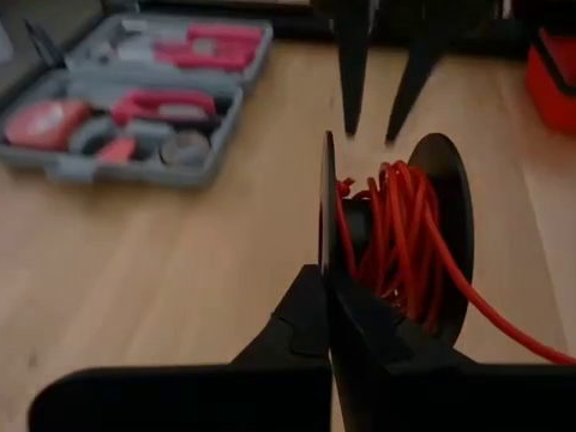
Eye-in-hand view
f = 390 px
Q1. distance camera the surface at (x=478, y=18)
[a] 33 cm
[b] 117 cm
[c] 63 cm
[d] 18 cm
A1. [d] 18 cm

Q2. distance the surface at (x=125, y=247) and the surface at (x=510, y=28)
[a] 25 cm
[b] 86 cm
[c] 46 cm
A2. [c] 46 cm

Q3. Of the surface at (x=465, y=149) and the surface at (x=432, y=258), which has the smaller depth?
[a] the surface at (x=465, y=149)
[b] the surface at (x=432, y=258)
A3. [b] the surface at (x=432, y=258)

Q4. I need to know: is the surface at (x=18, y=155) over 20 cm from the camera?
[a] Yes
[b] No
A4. [a] Yes

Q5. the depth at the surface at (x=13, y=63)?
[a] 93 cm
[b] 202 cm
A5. [b] 202 cm

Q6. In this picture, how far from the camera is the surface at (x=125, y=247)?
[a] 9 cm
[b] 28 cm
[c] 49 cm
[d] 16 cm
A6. [b] 28 cm

